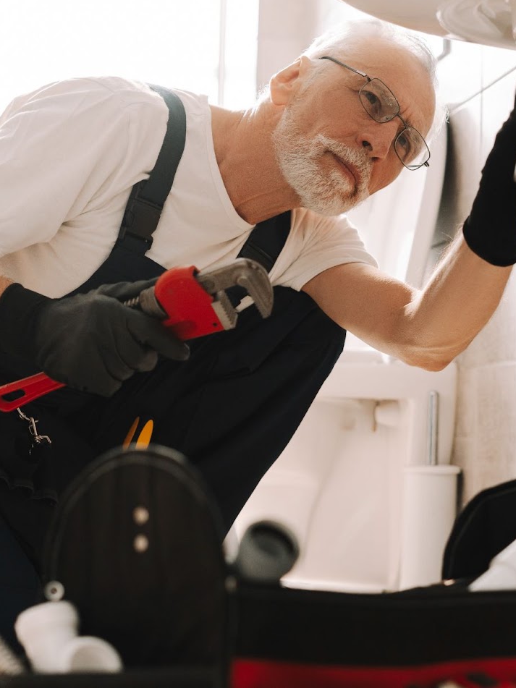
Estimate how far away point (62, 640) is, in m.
0.547
